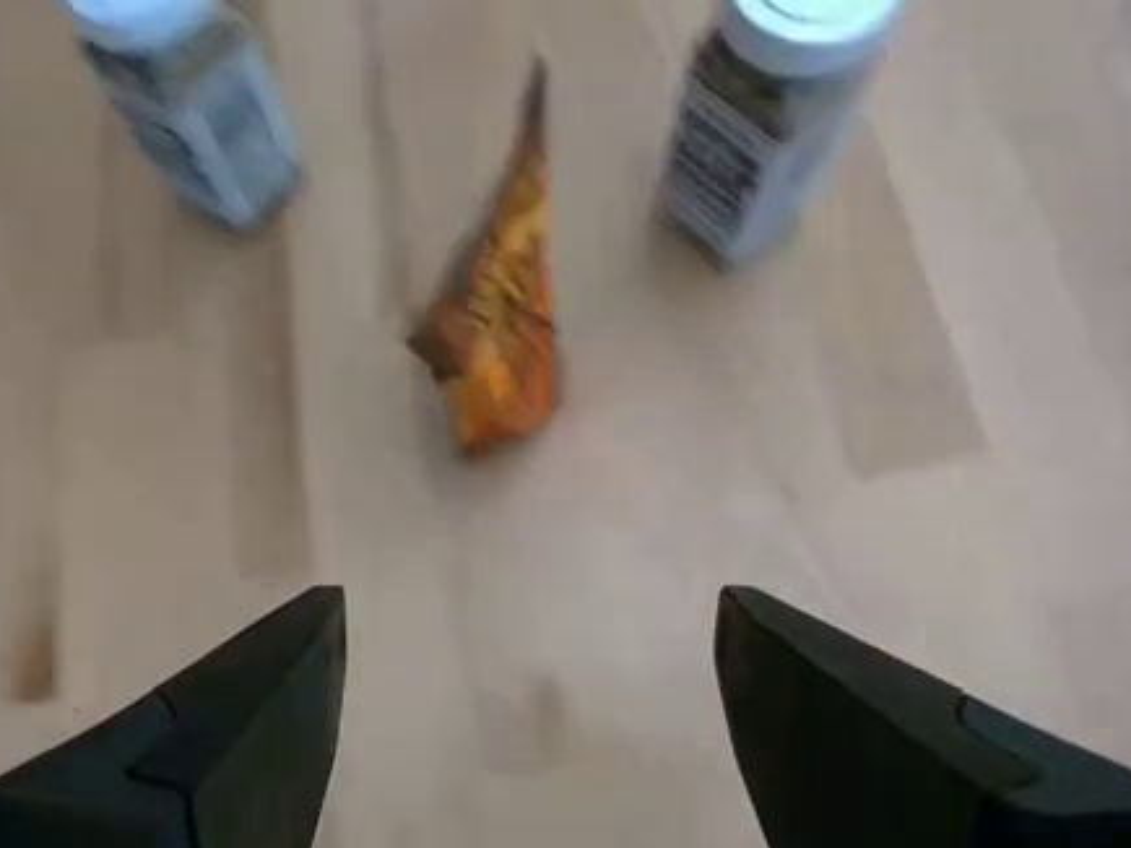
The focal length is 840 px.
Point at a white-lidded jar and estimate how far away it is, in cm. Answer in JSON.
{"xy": [172, 50], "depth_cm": 25.3}
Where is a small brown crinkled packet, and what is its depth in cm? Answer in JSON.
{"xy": [484, 336], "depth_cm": 22.9}
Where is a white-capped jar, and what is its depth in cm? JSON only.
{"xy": [786, 61], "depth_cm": 22.3}
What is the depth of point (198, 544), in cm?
30.0
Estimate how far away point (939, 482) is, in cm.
28.3
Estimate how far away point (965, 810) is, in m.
0.061
